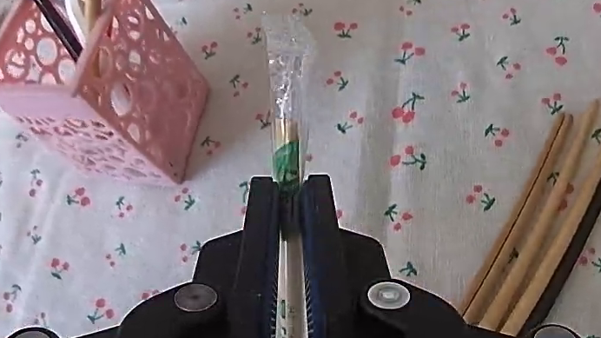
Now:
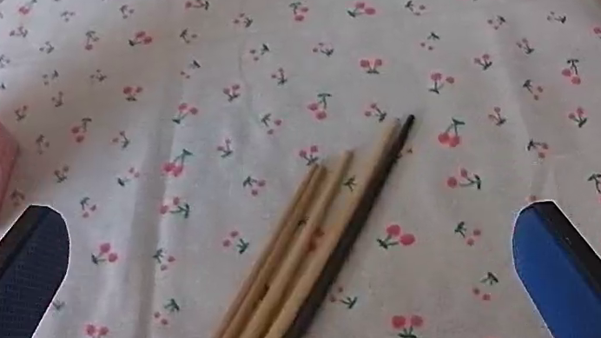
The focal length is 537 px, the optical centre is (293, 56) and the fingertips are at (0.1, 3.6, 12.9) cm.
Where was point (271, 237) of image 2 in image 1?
[519, 192]
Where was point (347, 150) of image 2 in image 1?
[593, 99]
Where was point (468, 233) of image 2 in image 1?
out of view
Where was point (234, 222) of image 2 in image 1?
[477, 174]
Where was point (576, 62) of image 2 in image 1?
out of view
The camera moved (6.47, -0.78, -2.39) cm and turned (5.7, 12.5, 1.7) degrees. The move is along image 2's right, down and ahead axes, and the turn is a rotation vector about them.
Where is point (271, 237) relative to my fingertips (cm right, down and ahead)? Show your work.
Same point in image 1: (519, 192)
Lens distortion: too large to triangulate
Depth by eye ≈ 25.0 cm
Right of the camera ≈ -1.1 cm
Down from the camera ≈ 8.8 cm
Offset = (right, down, depth) - fingertips = (-1.1, 8.8, 25.0) - (0.1, 3.6, 12.9) = (-1.2, 5.2, 12.1) cm
Between the fingers? no
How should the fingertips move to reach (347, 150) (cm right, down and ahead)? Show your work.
Same point in image 1: (593, 99)
Lens distortion: too large to triangulate
Depth by eye ≈ 28.0 cm
Right of the camera = (x - centre x) * depth / focal length = (347 - 293) * 28.0 / 537 = 2.8 cm
Down from the camera = (y - centre y) * depth / focal length = (150 - 56) * 28.0 / 537 = 4.9 cm
Offset = (right, down, depth) - fingertips = (2.8, 4.9, 28.0) - (0.1, 3.6, 12.9) = (2.7, 1.3, 15.1) cm
Between the fingers? no
